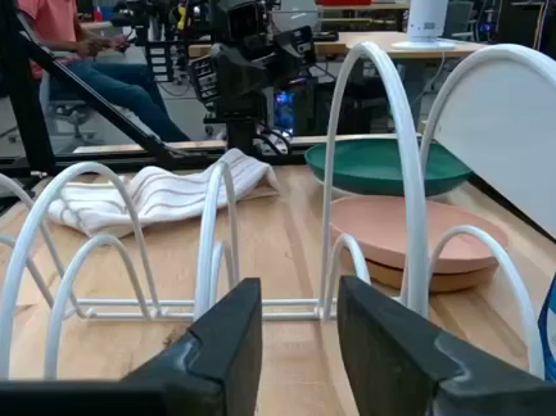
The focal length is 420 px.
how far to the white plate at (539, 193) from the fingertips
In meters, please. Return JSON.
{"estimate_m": 0.113}

